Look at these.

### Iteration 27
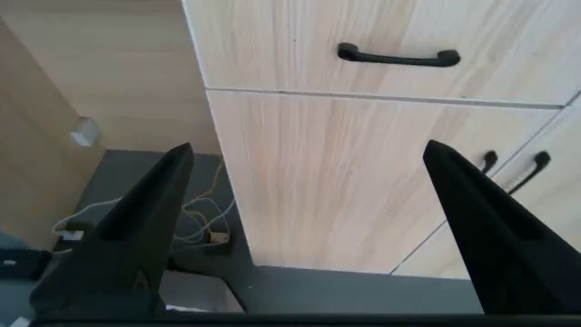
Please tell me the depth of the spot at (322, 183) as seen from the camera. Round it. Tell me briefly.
Depth: 62 cm.


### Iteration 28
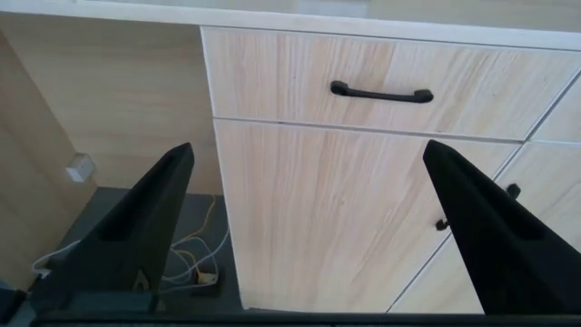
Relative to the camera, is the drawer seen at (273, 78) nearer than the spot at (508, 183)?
Yep.

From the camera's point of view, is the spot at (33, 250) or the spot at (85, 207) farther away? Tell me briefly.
Looks like the spot at (85, 207).

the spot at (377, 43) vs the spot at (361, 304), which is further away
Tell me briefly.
I think the spot at (361, 304).

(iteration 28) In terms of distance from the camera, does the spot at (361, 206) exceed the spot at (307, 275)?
Nope.

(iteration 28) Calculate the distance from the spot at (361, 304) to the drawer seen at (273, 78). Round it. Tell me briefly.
Just about 98 cm.

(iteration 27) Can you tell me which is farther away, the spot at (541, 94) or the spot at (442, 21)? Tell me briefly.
The spot at (541, 94) is farther.

